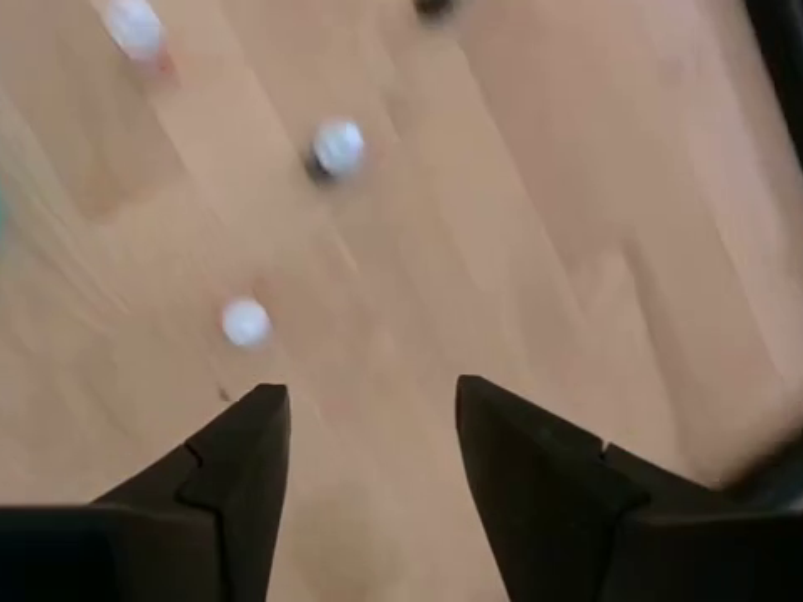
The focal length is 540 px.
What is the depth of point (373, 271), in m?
0.251
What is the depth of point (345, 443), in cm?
25.3
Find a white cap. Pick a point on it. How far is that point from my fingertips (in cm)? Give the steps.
Where the fingertips would meet: pixel (374, 397), depth ≈ 10.9 cm
White cap: pixel (246, 323), depth ≈ 24.0 cm
Ahead = object depth - fingertip depth = 24.0 - 10.9 = 13.1 cm
Right of the fingertips ≈ -4.4 cm
Down from the fingertips ≈ -1.0 cm
Distance = sqrt(ahead^2 + right^2 + down^2) = sqrt(13.1^2 + (-4.4)^2 + (-1.0)^2) = 13.9 cm
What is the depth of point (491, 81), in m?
0.256
